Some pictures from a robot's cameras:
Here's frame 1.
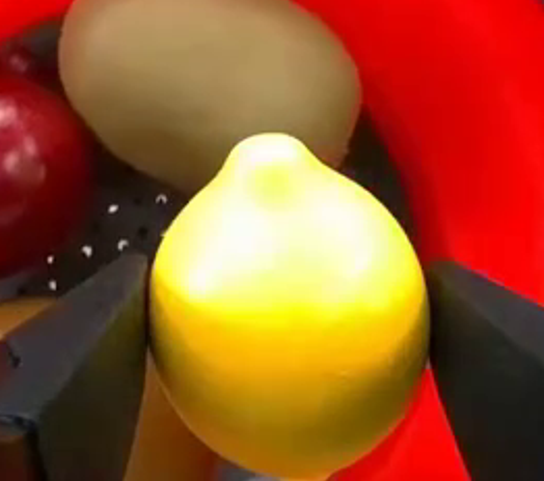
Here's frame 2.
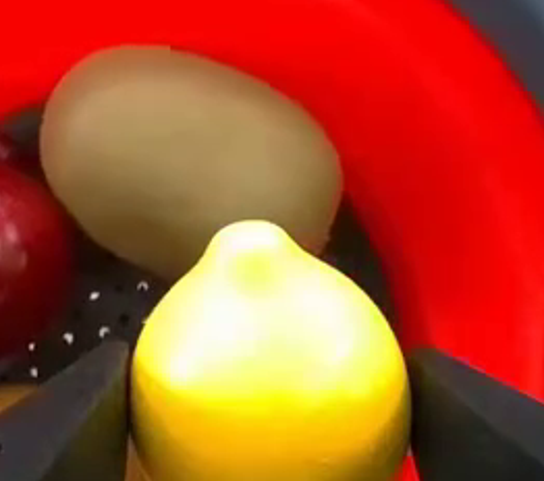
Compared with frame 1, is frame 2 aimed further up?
yes
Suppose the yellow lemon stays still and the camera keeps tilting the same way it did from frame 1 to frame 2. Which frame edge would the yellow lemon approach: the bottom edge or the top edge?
the bottom edge
